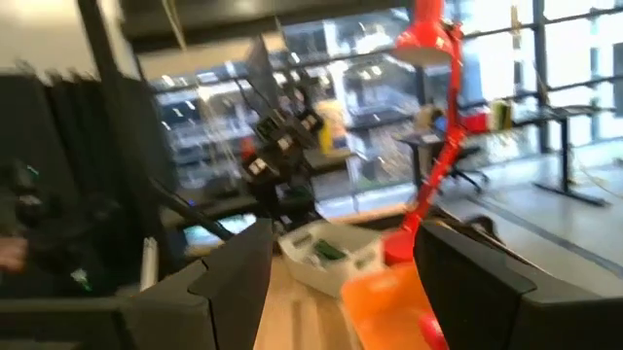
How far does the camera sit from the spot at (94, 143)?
248.3 centimeters

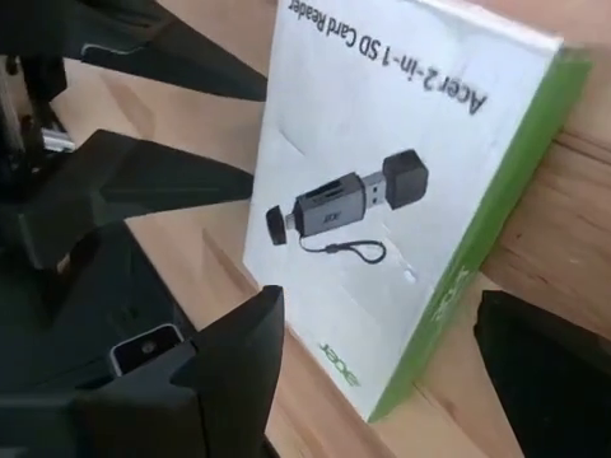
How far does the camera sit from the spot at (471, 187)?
8.7 centimeters

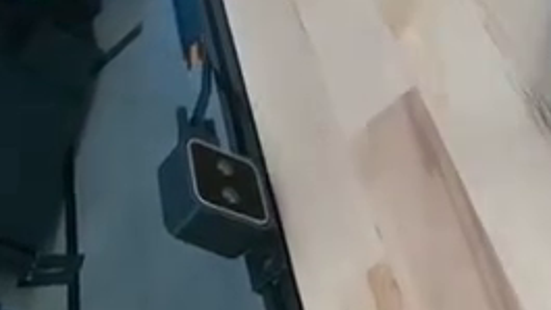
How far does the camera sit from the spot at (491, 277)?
24.4 centimeters

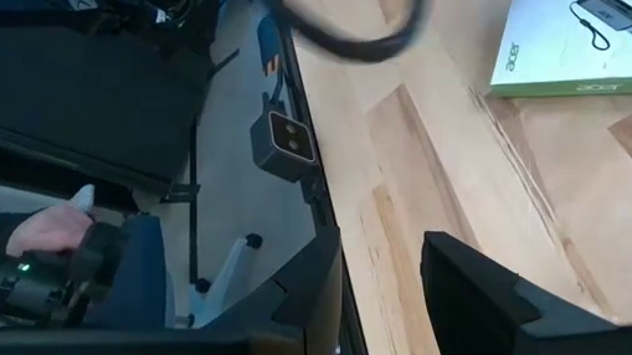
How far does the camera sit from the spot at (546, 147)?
21.5 centimeters

